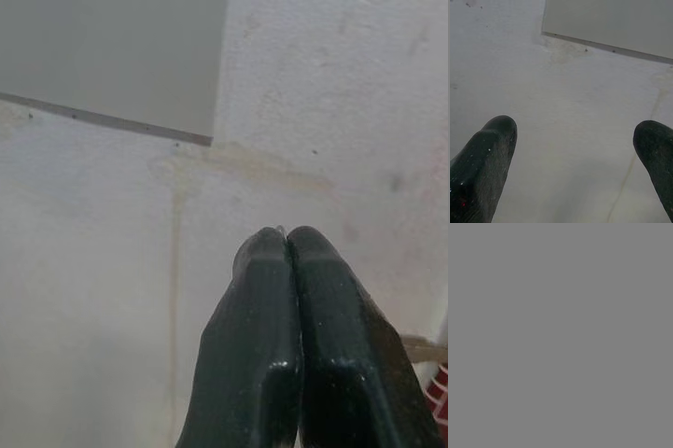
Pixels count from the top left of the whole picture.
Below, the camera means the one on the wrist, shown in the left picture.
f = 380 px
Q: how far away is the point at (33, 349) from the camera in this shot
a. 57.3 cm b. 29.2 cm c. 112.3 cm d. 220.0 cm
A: a
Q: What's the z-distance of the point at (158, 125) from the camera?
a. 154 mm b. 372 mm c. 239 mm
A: b
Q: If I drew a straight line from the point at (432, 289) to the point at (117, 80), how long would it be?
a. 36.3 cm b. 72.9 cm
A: a
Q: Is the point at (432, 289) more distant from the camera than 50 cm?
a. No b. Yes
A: a
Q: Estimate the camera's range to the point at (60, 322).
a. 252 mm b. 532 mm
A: b
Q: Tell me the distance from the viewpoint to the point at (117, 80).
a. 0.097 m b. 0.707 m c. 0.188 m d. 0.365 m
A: d
